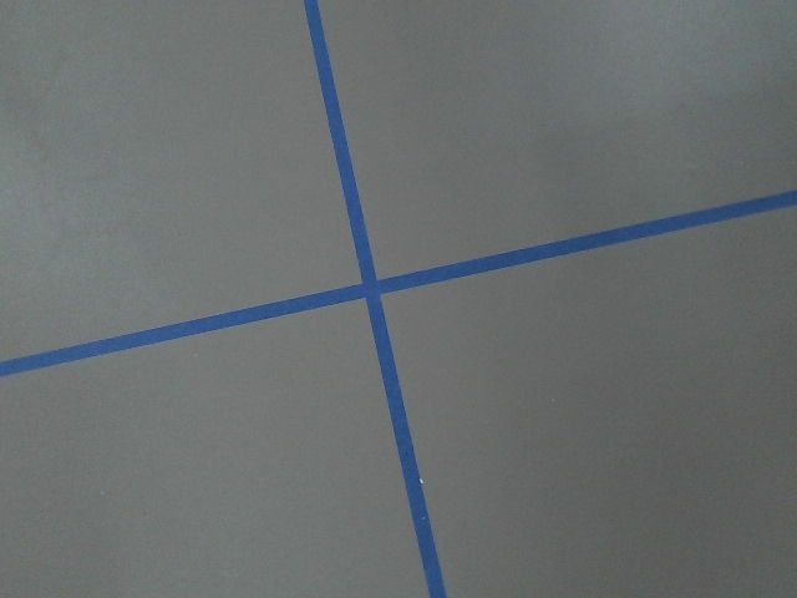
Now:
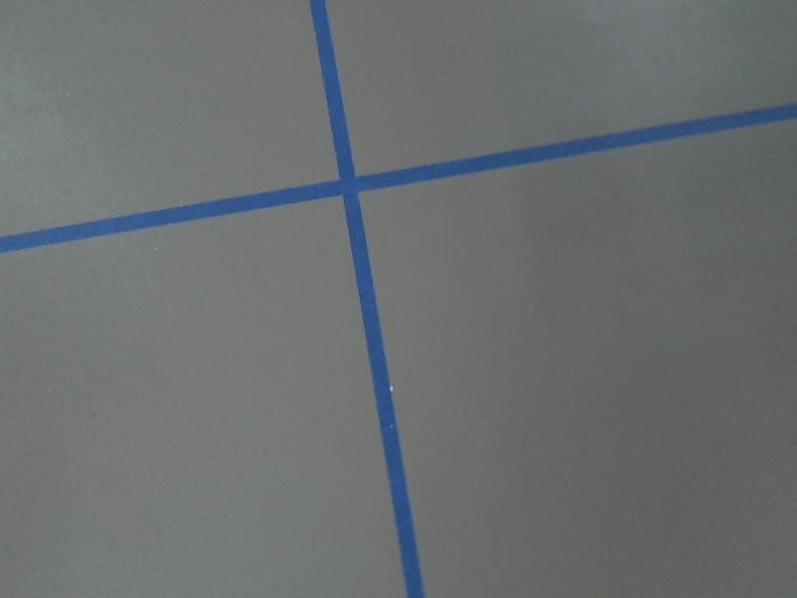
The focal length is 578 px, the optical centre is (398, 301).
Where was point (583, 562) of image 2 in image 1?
[705, 561]
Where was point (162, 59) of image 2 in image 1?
[255, 54]
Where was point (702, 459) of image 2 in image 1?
out of view
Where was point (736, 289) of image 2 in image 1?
out of view
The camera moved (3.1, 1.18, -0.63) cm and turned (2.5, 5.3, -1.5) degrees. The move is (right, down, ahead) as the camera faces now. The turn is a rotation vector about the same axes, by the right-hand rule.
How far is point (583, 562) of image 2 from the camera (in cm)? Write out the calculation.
In image 1: (705, 561)
Lens distortion: small
Corrected for the turn = (705, 561) rotated by (-2.5, -5.3, 1.5) degrees = (638, 587)
Shift in x = 638 - 583 = 55 px
Pixels from centre = 638 - 398 = 240 px
Depth = (focal length · move right - pixels from centre · move ahead) / shift = (578 · 3.1 - 240 · (-0.63)) / 55 = (1791.8 - (-151.2)) / 55 = 1943 / 55 = 35.3 cm
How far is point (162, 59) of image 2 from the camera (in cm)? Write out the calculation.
In image 1: (255, 54)
Lens distortion: small
Corrected for the turn = (255, 54) rotated by (-2.5, -5.3, 1.5) degrees = (206, 73)
Shift in x = 206 - 162 = 44 px
Pixels from centre = 206 - 398 = -192 px
Depth = (focal length · move right - pixels from centre · move ahead) / shift = (578 · 3.1 - (-192) · (-0.63)) / 44 = (1791.8 - 120.96) / 44 = 1670.84 / 44 = 38.0 cm
